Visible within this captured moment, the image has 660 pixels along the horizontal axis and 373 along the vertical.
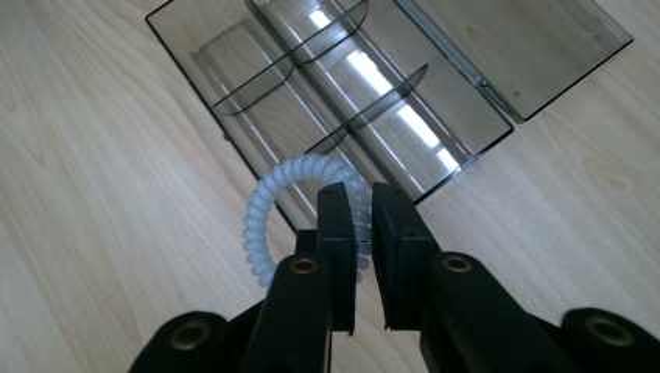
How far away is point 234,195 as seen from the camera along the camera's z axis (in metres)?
0.223

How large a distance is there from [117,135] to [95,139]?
0.053 ft

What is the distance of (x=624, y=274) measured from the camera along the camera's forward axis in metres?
0.199

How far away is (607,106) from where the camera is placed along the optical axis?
217mm

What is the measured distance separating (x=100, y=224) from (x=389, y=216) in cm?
22.1

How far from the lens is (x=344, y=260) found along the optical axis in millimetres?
74

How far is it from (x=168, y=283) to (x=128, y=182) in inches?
2.94

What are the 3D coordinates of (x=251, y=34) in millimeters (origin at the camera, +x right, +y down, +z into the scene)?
(-56, -109, 243)

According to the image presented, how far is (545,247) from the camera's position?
204 mm

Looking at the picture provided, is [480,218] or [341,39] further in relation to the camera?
[341,39]

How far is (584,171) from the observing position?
0.211 m

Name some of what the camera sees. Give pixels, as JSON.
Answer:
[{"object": "pale coiled hair tie", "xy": [268, 210]}, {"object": "clear compartment box", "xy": [327, 101]}]

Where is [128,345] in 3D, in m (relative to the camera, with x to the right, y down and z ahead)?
(-0.125, 0.100, 0.209)

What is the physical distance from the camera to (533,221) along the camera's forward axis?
20.7 centimetres

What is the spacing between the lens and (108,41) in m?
0.250

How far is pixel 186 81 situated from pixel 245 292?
0.153 m

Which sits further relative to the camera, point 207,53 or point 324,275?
point 207,53

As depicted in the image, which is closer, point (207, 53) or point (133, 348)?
point (133, 348)
